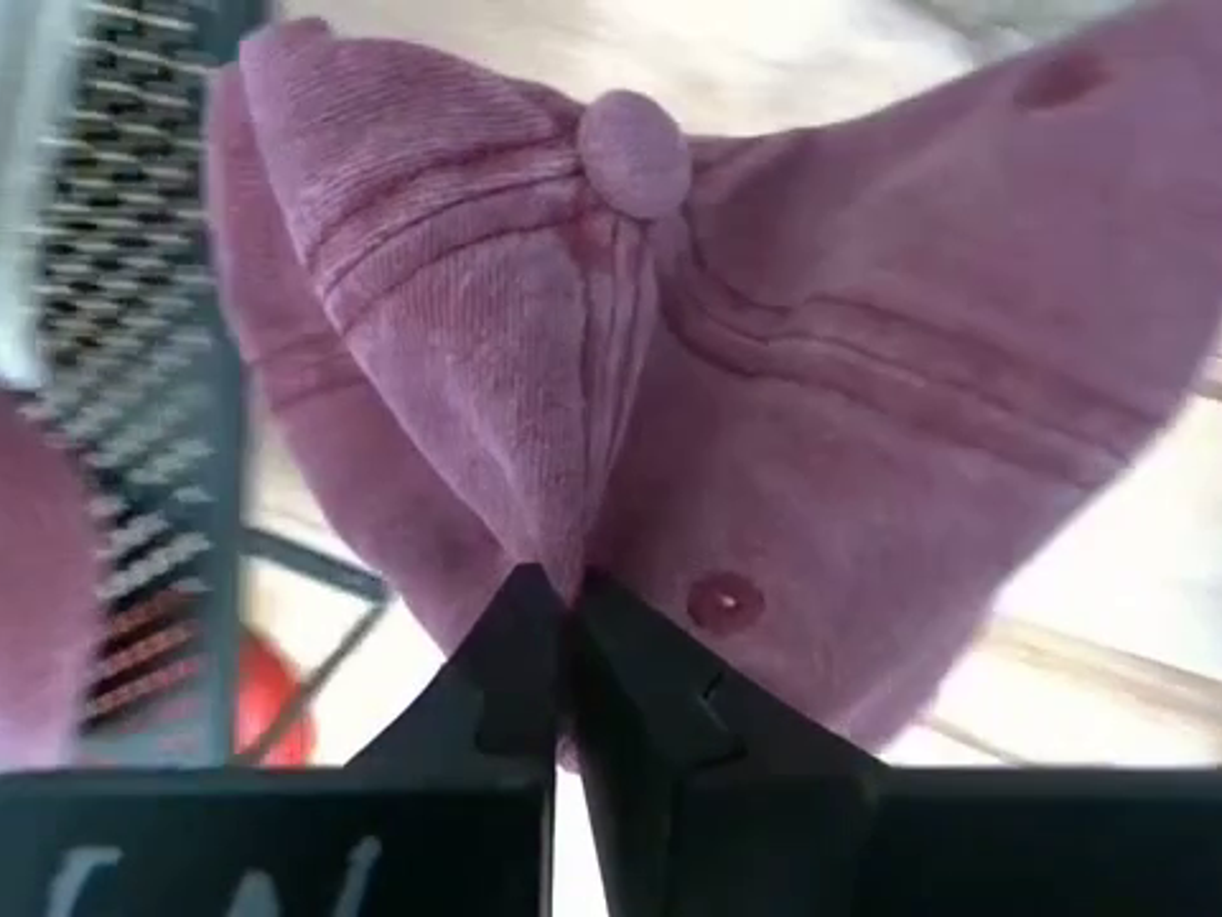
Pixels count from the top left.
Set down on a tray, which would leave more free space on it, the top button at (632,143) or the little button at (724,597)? The little button.
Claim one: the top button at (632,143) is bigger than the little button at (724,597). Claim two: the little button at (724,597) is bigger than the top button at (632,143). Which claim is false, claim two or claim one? Claim two.
